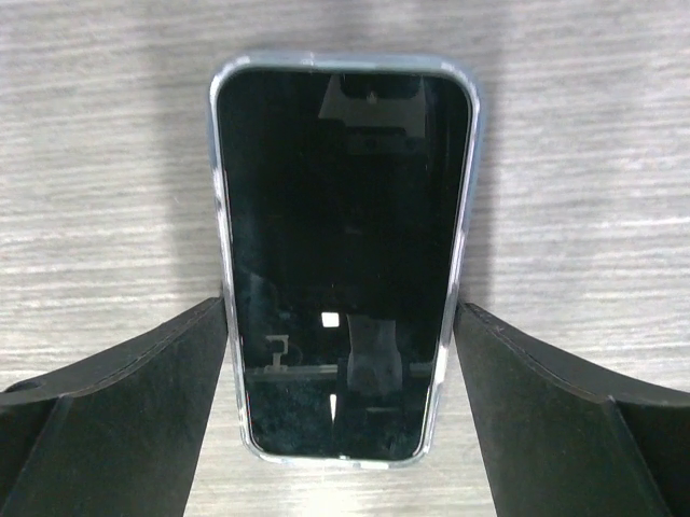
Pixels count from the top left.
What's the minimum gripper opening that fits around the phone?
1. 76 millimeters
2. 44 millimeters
1. 76 millimeters
